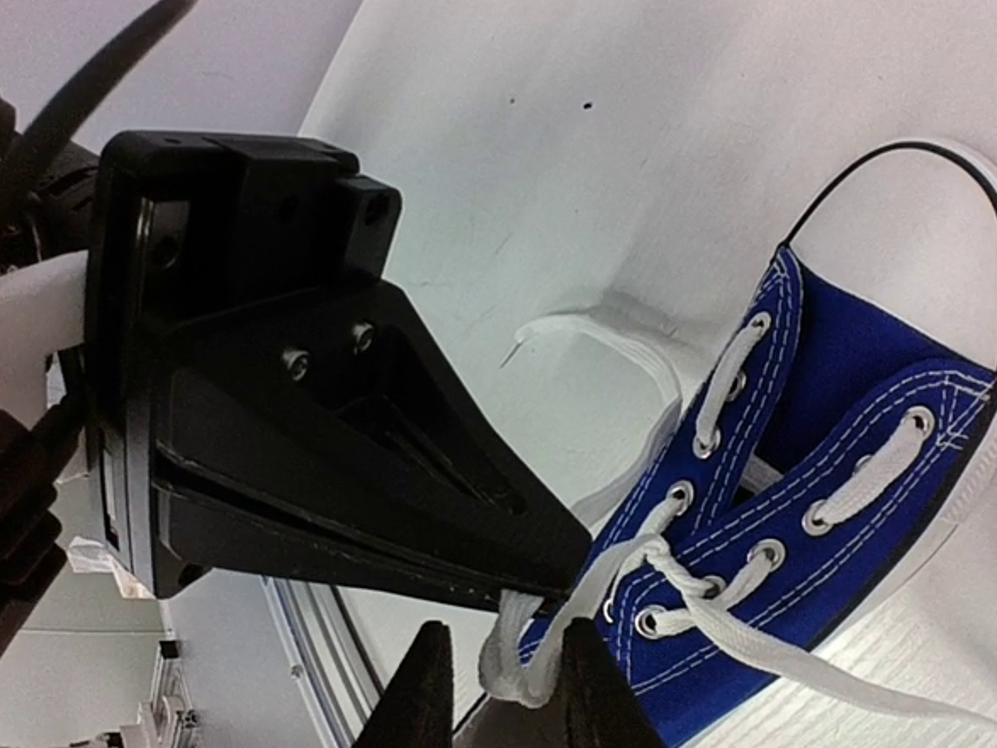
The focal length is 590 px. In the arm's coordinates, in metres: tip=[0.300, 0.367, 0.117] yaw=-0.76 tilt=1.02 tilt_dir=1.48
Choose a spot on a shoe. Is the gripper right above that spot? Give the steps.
Shoe: pixel (844, 436)
Going straight down, the gripper lands at: (678, 594)
Error right in the image ~ 0.041 m
Error up in the image ~ 0.036 m
Image right, in the arm's axes = (cos(yaw), sin(yaw)) = (cos(-0.76), sin(-0.76)) = (0.725, -0.689)
Image up, in the arm's axes = (-sin(yaw), cos(yaw)) = (0.689, 0.725)
Move = error right * image right + error up * image up = 0.041 * (0.725, -0.689) + 0.036 * (0.689, 0.725) = (0.055, -0.002) m
Target = tip + move = (0.300, 0.367) + (0.055, -0.002) = (0.355, 0.365) m
Length of the move = sqrt(0.055**2 + (-0.002)**2) = 0.055 m
Lined up (within 0.02 m)? 0.055 >= 0.02, so no
